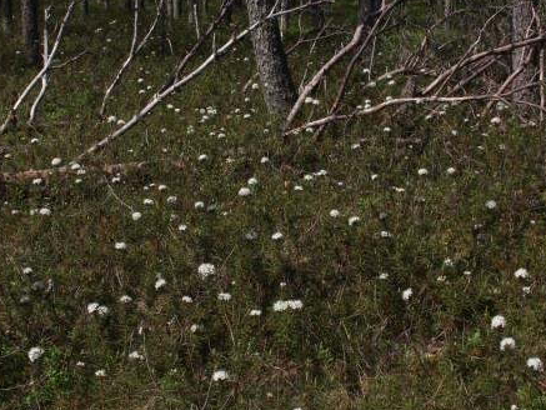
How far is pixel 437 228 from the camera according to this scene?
21.3 feet

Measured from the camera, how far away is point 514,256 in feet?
20.1

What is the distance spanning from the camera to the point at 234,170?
7732mm

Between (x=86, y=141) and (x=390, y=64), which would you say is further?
(x=390, y=64)

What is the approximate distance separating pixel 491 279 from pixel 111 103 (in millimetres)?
6902

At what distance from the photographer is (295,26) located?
66.4 feet

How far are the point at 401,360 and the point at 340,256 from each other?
114 centimetres

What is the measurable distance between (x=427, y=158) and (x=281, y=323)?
325 centimetres

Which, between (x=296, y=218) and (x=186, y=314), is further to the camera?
(x=296, y=218)

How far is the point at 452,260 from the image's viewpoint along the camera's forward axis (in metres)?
6.01

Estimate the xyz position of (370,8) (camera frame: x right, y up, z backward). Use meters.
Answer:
(1.84, 3.71, -16.12)

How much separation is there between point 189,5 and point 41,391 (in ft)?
66.0

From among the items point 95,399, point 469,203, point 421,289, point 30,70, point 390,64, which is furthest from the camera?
point 30,70

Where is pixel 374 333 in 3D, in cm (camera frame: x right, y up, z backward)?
(63, -79, -539)

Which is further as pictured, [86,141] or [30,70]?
[30,70]

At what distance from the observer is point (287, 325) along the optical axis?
5340 millimetres

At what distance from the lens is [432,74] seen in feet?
27.9

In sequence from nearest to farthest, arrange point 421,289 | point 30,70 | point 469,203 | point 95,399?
point 95,399 < point 421,289 < point 469,203 < point 30,70

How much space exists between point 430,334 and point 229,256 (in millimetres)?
1469

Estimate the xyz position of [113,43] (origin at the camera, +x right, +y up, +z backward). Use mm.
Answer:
(-3088, 3130, -16614)

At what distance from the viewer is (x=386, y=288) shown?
574 centimetres

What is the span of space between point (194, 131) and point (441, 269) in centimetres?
392

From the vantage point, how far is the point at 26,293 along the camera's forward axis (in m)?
5.60
